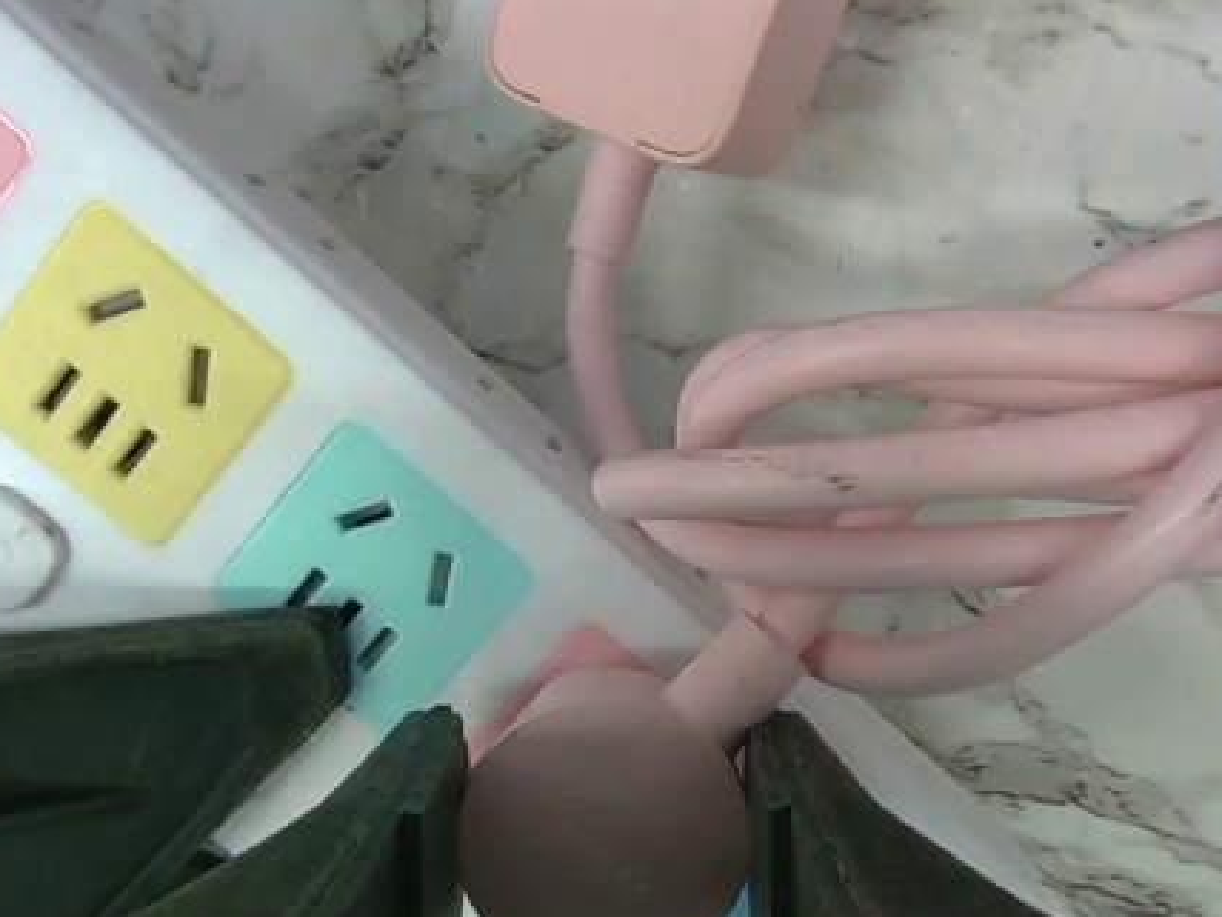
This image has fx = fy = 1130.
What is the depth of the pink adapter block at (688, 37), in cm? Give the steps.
Real size ≈ 4.6 cm
Edge pixels: (492, 37), (835, 37)
Size in the image = 835 - 492 = 343 px
Depth = focal length * real size / size in the image = 1130 * 4.6 / 343 = 15.2 cm
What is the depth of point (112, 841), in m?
0.16
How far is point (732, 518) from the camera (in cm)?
13.0
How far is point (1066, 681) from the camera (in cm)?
22.2
